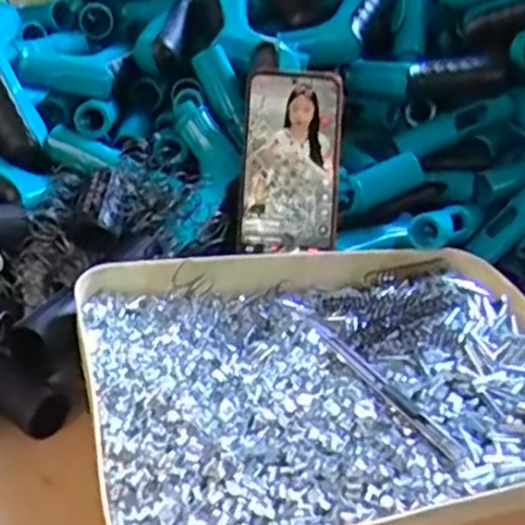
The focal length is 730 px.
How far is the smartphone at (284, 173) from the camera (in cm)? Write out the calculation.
Edge pixels: (296, 72), (285, 250)
Real size parallel to the image plane ≈ 14.9 cm
Size in the image = √((296 − 285)² + (250 − 72)²) = 178 px
Depth = focal length × real size ÷ size in the image = 730 × 14.9 ÷ 178 = 61.1 cm
